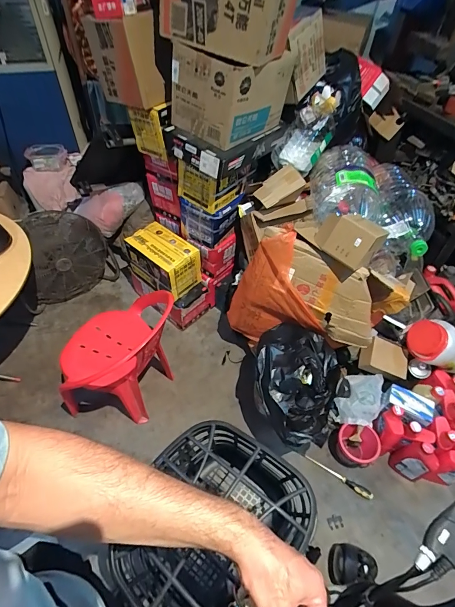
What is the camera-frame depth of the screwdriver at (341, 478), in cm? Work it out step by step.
Edges: (304, 456), (373, 498)
Actual span across the line of sight ≈ 30.9 cm
Span in pixels = √((373 - 304)² + (498 - 456)²) = 81 px
Focal length ≈ 340 px
Distance from the camera = focal length × actual span / span in pixels = 340 × 30.9 / 81 = 129.7 cm
